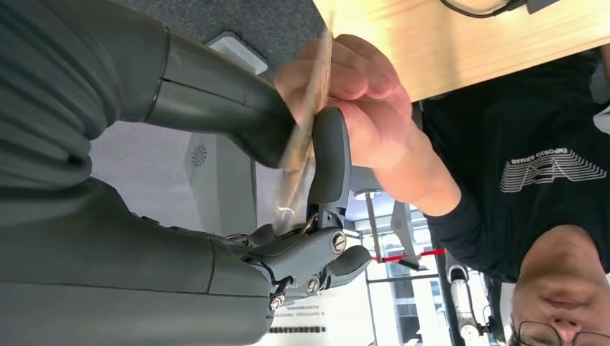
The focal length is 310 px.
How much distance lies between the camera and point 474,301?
5.323ft

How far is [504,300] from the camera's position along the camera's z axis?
1490mm

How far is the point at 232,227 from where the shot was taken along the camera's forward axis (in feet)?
3.95

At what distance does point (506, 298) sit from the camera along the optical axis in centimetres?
147.6

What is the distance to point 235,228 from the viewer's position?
1212mm
